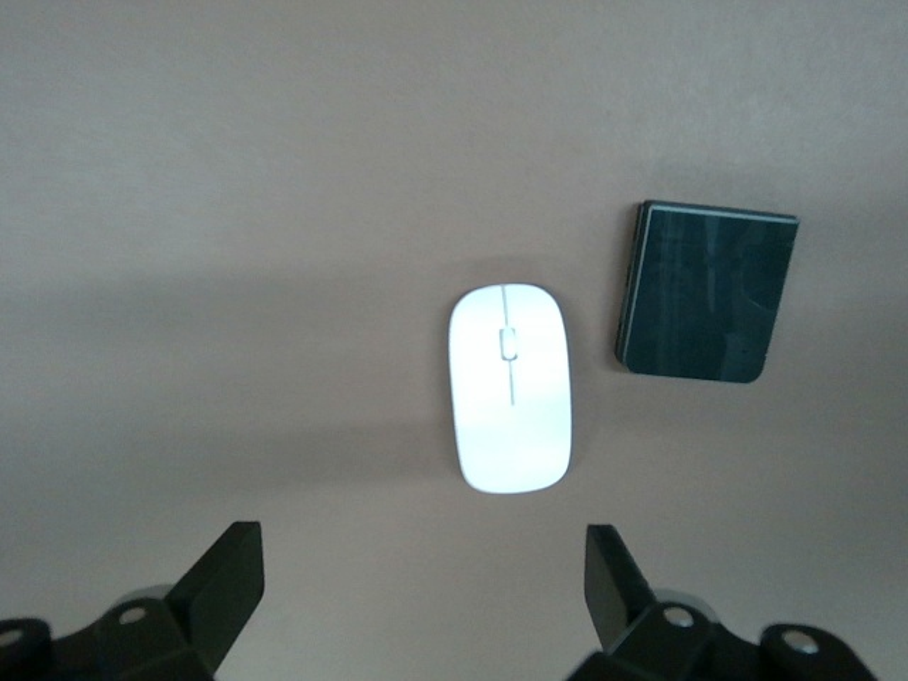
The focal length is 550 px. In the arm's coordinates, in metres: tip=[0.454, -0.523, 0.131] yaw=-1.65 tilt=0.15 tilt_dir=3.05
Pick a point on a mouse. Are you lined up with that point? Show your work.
Mouse: at (505, 332)
Spot straight below the gripper: (439, 401)
Gap right in the image ≈ 0.035 m
Gap up in the image ≈ 0.041 m
Image right, in the arm's axes = (cos(yaw), sin(yaw)) = (cos(-1.65), sin(-1.65)) = (-0.079, -0.997)
Image up, in the arm's axes = (-sin(yaw), cos(yaw)) = (0.997, -0.079)
Move = gap right × image right + gap up × image up = 0.035 × (-0.079, -0.997) + 0.041 × (0.997, -0.079) = (0.038, -0.038) m
Target = tip + move = (0.454, -0.523) + (0.038, -0.038) = (0.492, -0.561) m
Length of the move = √(0.038² + (-0.038)²) = 0.054 m
Lined up (within 0.02 m)? 0.054 ≥ 0.02, so no
